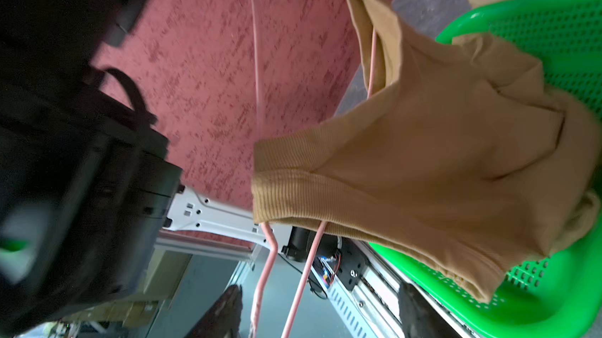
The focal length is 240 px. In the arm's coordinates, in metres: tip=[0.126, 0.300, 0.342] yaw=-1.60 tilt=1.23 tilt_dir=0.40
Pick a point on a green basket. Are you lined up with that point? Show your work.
Green basket: at (533, 333)
Spot straight below the gripper: (511, 316)
Error right in the picture ≈ 0.015 m
Error up in the picture ≈ -0.013 m
Picture right, in the arm's axes = (cos(yaw), sin(yaw)) = (cos(-1.60), sin(-1.60)) = (-0.029, -1.000)
Picture up, in the arm's axes = (-sin(yaw), cos(yaw)) = (1.000, -0.029)
Move = error right × picture right + error up × picture up = 0.015 × (-0.029, -1.000) + (-0.013) × (1.000, -0.029) = (-0.013, -0.015) m
New position = tip + move = (0.126, 0.300) + (-0.013, -0.015) = (0.113, 0.285) m
Length of the move = √((-0.013)² + (-0.015)²) = 0.01985 m
Lined up (within 0.02 m)? 0.01985 < 0.02, so yes
